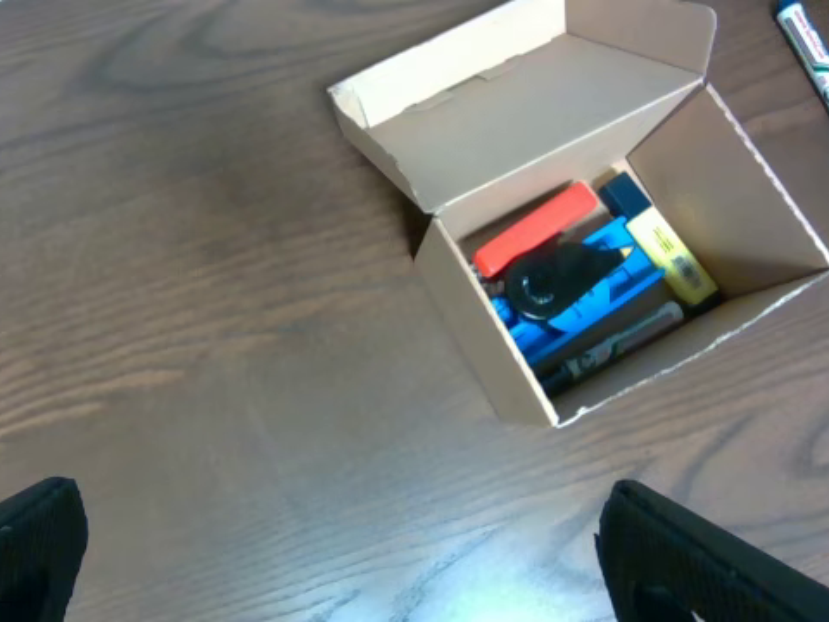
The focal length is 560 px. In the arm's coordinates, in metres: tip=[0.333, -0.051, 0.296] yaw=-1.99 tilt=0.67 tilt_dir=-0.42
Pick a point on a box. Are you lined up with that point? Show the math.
Box: at (553, 94)
Where the gripper would land, going straight down: (335, 452)
Gap right in the image ≈ 0.145 m
Gap up in the image ≈ 0.235 m
Image right, in the arm's axes = (cos(yaw), sin(yaw)) = (cos(-1.99), sin(-1.99)) = (-0.407, -0.913)
Image up, in the arm's axes = (-sin(yaw), cos(yaw)) = (0.913, -0.407)
Move = gap right × image right + gap up × image up = 0.145 × (-0.407, -0.913) + 0.235 × (0.913, -0.407) = (0.156, -0.228) m
Target = tip + move = (0.333, -0.051) + (0.156, -0.228) = (0.489, -0.279) m
Length of the move = √(0.156² + (-0.228)²) = 0.276 m
Lined up (within 0.02 m)? 0.276 ≥ 0.02, so no
